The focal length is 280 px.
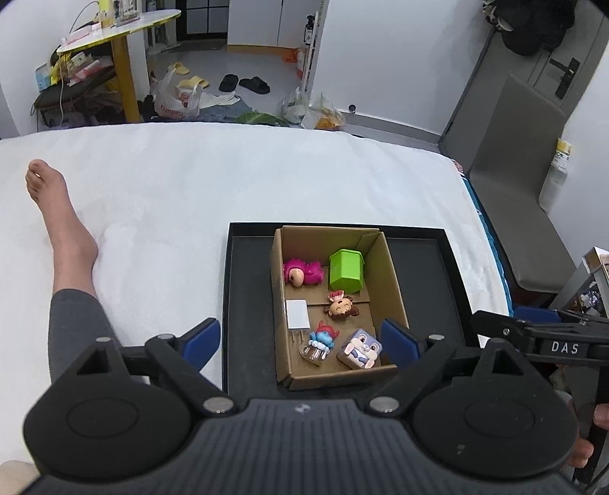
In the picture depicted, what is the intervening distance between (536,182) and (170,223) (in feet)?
3.99

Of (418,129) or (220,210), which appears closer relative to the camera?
(220,210)

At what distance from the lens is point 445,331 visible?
443 millimetres

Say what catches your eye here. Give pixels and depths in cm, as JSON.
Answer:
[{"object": "pink toy", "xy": [302, 272], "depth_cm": 41.9}, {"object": "cardboard box", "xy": [335, 375], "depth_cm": 28.8}, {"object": "bunny cube", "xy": [361, 348], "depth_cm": 35.5}, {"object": "bed", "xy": [228, 171], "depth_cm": 58.8}, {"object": "white charger", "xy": [297, 314], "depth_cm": 39.2}, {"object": "green bin", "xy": [346, 271], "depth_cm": 41.1}]

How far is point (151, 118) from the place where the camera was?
1359mm

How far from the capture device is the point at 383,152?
70.5 cm

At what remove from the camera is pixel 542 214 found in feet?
2.59

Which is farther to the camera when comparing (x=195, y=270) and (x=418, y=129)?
(x=418, y=129)

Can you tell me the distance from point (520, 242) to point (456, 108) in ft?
4.08

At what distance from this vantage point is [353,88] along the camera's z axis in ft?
4.71

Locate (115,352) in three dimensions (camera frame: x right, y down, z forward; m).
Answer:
(-0.062, 0.032, 0.075)

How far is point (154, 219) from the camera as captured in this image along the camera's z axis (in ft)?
1.61

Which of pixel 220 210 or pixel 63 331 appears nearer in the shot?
pixel 63 331

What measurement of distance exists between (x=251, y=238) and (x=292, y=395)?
0.876 feet

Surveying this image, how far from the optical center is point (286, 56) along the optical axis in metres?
2.11

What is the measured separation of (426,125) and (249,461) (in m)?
1.97

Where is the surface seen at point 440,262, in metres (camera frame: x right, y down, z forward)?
(0.273, 0.016, 0.522)

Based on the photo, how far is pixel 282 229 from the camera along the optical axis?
1.271 ft
